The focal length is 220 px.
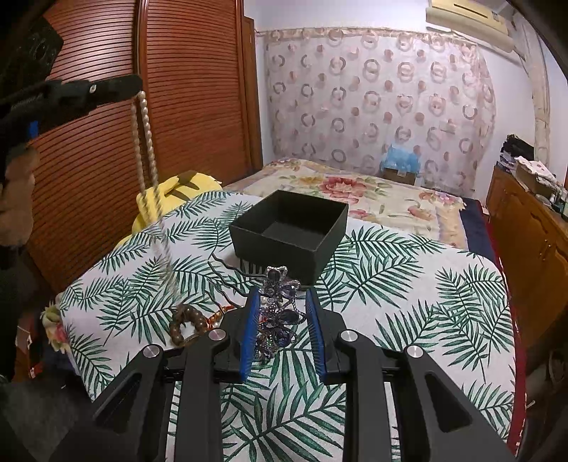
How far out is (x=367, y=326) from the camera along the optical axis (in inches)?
8.40

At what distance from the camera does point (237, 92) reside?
113.0cm

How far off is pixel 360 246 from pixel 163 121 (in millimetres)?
980

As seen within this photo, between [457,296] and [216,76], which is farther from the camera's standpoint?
[216,76]

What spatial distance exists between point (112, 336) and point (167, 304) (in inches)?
3.82

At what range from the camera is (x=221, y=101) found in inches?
41.48

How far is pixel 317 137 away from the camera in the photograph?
6.704ft

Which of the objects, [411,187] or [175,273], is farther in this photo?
[411,187]

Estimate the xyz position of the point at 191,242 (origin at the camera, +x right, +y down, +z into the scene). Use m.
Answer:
(-0.161, 0.004, 0.362)

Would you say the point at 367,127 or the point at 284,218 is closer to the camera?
the point at 284,218

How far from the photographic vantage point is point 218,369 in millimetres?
63

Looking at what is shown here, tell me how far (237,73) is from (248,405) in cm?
151.9

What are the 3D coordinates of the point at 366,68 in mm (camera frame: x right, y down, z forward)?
(759, -1555, 1417)

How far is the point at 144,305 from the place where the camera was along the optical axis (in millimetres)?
247

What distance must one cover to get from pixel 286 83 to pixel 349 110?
27.76 inches

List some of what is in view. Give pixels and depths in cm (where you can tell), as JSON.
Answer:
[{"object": "brown beads", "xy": [186, 321], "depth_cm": 22.8}, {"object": "purple butterfly hairpin", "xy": [279, 309]}]

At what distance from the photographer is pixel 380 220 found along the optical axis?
35.37 inches

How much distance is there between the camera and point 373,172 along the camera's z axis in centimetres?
196.7
